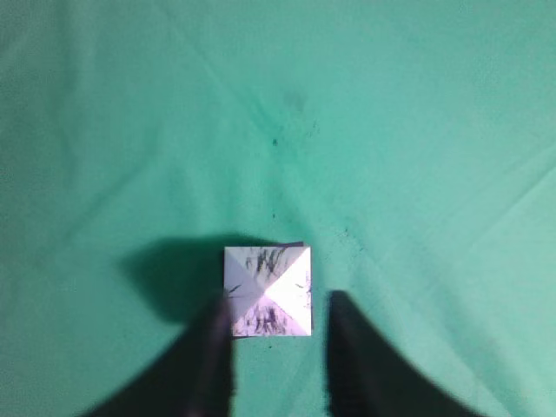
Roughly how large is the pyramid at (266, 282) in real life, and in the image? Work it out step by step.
True span ≈ 6.2 cm
Edge pixels: (266, 245), (268, 335)
Apparent span = sqrt((268 - 266)^2 + (335 - 245)^2) = 90 px
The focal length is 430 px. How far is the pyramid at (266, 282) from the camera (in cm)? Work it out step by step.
Distance = focal length * true span / apparent span = 430 * 6.2 / 90 = 29.6 cm
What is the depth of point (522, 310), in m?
0.371
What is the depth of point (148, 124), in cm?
40.5
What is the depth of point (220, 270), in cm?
37.5
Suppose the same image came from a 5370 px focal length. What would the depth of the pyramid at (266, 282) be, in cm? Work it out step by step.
Distance = focal length * true span / apparent span = 5370 * 6.2 / 90 = 369.9 cm
